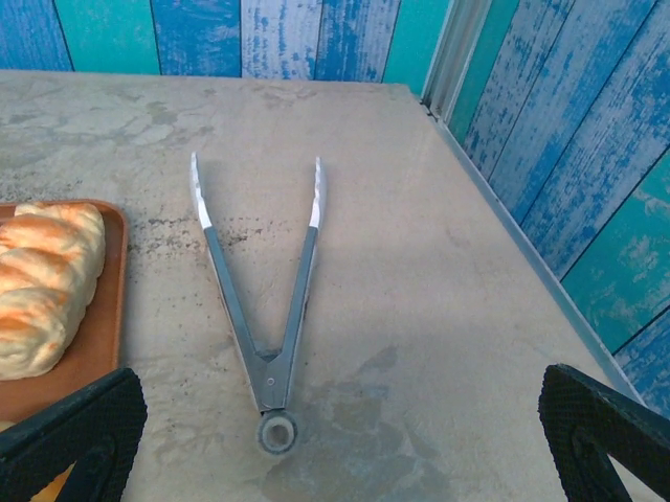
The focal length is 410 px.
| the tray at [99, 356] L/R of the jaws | Left |
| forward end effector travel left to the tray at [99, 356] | 11 centimeters |
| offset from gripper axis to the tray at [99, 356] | Left: 14 centimeters / down: 9 centimeters |
